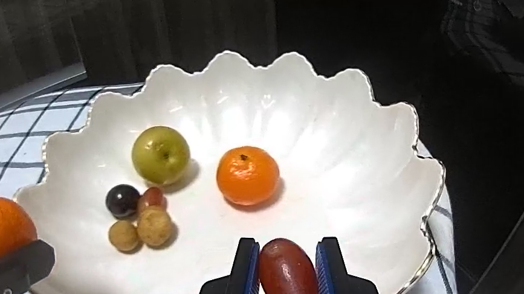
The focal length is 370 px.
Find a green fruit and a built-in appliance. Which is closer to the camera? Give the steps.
Green fruit: pixel (159, 153), depth ≈ 27.5 cm
Built-in appliance: pixel (474, 14), depth ≈ 35.8 cm
Depths: 27.5 < 35.8
Closer: green fruit
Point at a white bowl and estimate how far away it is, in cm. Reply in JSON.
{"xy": [357, 180], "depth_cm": 27.7}
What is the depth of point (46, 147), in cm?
25.0
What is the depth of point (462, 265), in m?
0.53
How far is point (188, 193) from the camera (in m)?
0.29
